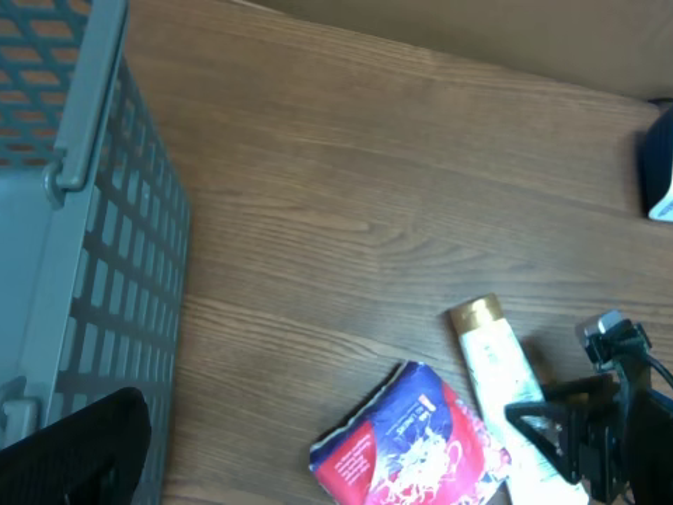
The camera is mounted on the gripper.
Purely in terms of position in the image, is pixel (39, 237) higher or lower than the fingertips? higher
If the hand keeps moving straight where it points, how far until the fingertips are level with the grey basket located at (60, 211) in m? approximately 0.125 metres
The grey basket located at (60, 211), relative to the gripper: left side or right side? left
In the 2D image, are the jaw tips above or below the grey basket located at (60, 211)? below
